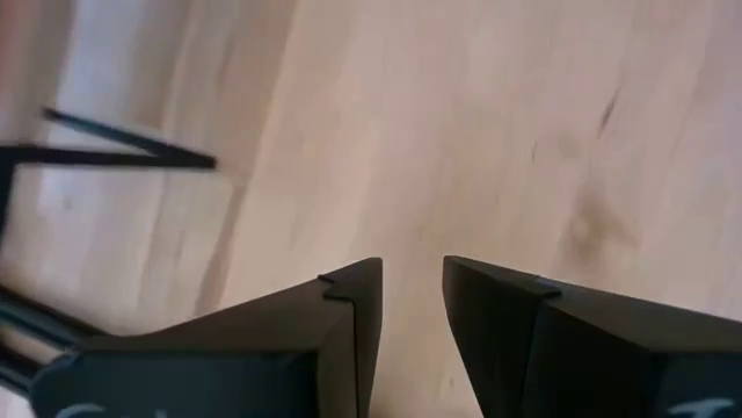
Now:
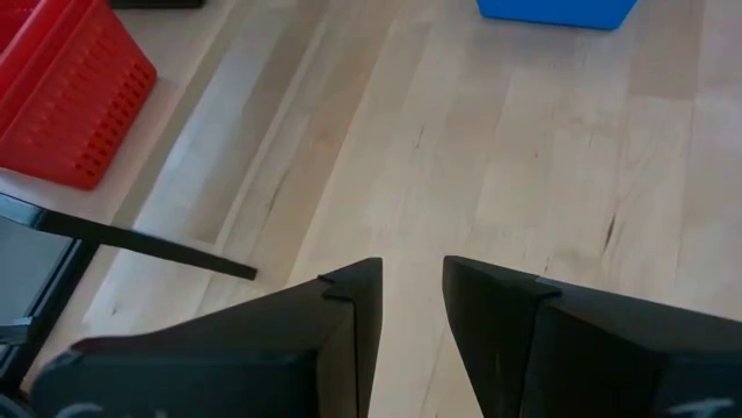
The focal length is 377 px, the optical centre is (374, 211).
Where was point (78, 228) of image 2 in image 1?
out of view
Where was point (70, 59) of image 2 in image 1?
out of view
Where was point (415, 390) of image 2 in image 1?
[391, 279]
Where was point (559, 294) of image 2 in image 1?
on the gripper
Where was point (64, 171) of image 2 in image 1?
out of view
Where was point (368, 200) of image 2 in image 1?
[336, 75]
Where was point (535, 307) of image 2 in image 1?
on the gripper
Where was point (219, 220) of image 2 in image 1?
[163, 99]
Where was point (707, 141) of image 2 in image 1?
out of view
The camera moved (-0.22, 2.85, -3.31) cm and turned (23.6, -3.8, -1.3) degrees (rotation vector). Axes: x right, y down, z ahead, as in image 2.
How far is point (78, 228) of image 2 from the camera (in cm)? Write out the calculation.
In image 1: out of view, so can't triangulate
Estimated depth ≈ 18.8 cm
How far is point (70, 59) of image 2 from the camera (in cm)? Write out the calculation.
In image 1: out of view, so can't triangulate
Estimated depth ≈ 18.4 cm
